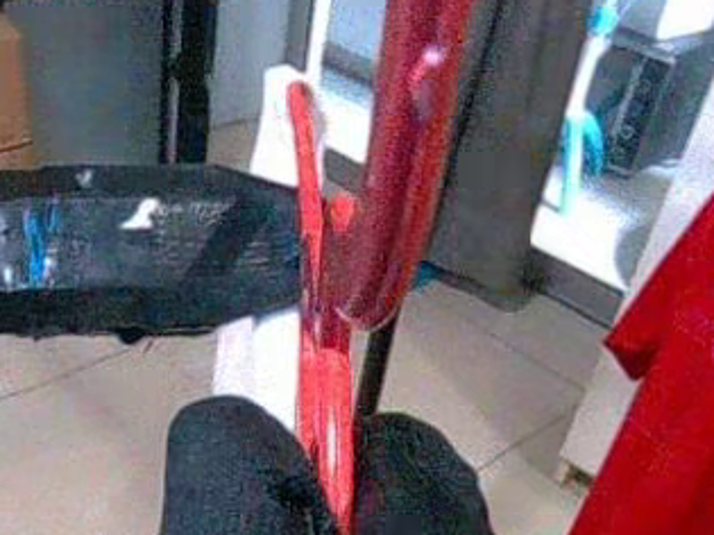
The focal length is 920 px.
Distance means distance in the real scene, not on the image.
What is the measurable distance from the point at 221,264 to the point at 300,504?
0.249 feet

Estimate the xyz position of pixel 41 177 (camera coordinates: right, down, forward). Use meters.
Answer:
(-0.051, -0.015, 0.146)

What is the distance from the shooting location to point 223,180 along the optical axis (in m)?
0.148

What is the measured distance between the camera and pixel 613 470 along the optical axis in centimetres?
74.2

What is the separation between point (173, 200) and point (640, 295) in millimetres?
657

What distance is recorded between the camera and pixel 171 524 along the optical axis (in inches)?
2.86

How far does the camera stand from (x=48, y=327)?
14.7 centimetres

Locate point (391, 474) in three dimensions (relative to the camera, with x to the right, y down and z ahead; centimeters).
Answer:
(0.3, 1.9, 8.2)

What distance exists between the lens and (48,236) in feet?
0.464

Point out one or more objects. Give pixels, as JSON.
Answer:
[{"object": "red hanger", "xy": [388, 164]}]

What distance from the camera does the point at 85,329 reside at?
15.0 cm

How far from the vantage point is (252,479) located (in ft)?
0.249

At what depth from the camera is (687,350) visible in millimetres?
666
